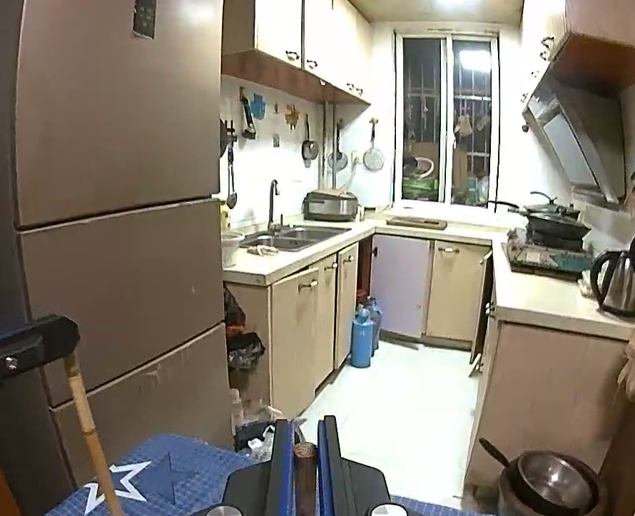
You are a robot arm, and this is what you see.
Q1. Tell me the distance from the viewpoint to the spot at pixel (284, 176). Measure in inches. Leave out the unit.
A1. 111.3

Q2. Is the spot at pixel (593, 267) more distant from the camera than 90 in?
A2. No

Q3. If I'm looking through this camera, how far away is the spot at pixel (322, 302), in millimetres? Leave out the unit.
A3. 2106

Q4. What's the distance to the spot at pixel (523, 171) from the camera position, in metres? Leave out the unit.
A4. 2.913

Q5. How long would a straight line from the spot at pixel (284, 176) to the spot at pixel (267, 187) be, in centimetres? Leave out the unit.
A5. 23.9

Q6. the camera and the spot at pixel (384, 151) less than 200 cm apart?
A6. No

